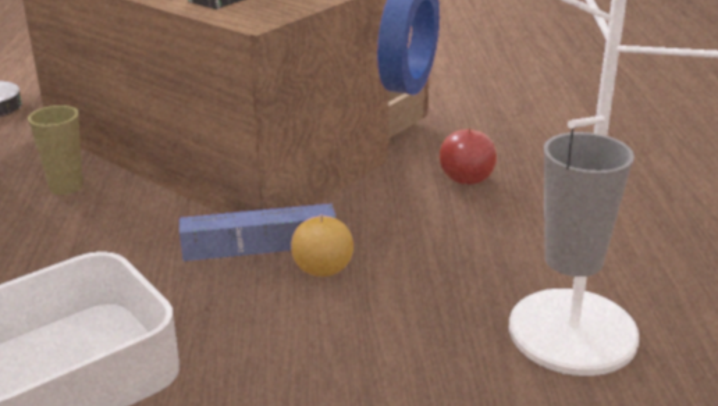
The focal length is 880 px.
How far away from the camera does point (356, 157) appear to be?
50.20 inches

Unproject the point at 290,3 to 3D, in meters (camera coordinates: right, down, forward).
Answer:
(-0.089, -0.259, 1.135)

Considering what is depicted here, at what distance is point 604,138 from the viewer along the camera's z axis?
75.4 centimetres

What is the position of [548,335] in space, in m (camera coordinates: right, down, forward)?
(0.207, 0.144, 0.962)

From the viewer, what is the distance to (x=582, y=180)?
706 mm

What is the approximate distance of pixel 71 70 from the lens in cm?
130.7

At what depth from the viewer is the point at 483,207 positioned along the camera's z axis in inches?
48.14

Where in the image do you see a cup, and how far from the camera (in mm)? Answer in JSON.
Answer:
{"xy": [59, 146], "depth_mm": 1215}

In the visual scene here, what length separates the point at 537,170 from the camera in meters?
1.316

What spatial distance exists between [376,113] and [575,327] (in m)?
0.458

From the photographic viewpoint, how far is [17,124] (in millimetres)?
1462

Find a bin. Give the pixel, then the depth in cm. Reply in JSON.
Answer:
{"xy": [43, 344], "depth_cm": 97.3}

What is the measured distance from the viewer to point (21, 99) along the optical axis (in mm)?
1550
